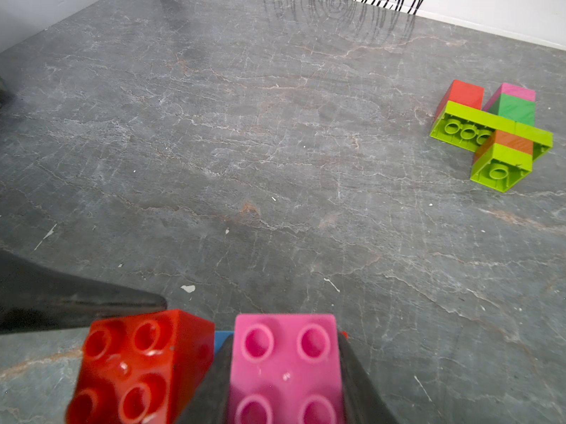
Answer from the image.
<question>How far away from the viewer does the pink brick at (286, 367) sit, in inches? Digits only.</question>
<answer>2.6</answer>
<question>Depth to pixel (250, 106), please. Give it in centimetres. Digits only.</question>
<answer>29.6</answer>
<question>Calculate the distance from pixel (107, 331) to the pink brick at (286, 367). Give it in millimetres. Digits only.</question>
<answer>59</answer>
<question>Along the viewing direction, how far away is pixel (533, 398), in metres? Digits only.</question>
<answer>0.157</answer>
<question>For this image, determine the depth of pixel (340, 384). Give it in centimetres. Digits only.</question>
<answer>6.6</answer>
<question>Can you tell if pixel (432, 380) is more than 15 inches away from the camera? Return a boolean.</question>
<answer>False</answer>
